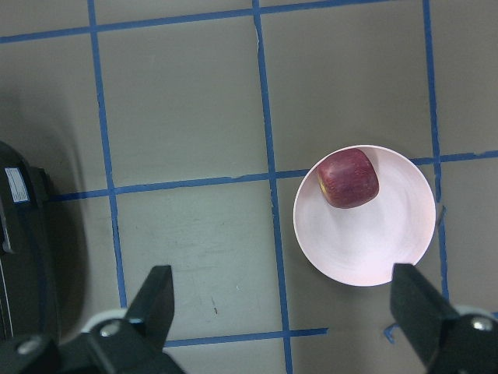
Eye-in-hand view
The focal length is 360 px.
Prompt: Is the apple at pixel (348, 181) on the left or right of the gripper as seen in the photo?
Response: The answer is right.

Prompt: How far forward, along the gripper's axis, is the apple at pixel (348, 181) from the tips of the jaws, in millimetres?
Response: Around 295 millimetres to go.

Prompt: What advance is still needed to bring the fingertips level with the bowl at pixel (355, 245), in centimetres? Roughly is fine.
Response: 35 centimetres or so.

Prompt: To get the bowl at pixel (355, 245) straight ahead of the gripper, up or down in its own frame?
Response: For pointing at the bowl at pixel (355, 245), the required vertical shift in the gripper's frame is down.

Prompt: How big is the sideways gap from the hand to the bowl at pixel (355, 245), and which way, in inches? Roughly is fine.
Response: Roughly 5 inches right for the bowl at pixel (355, 245).

